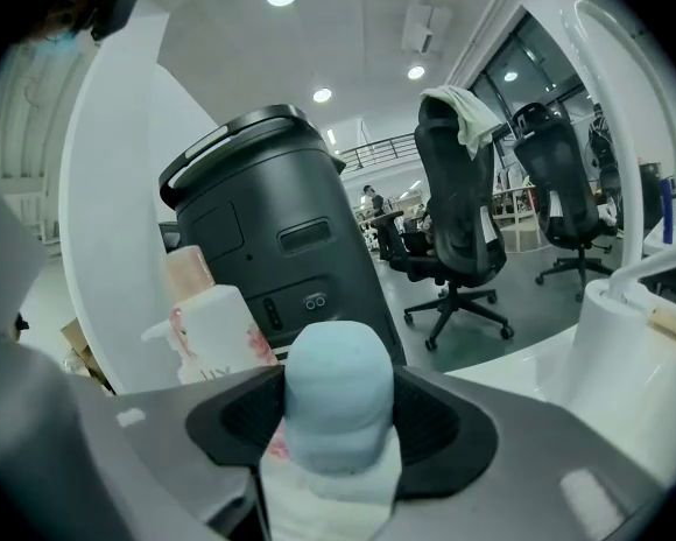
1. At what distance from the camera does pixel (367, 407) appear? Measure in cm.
8.1 centimetres
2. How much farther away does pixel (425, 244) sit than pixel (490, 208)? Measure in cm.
34.6 centimetres
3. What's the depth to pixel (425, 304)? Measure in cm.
105.5 centimetres
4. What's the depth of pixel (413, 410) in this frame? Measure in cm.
7.2 centimetres
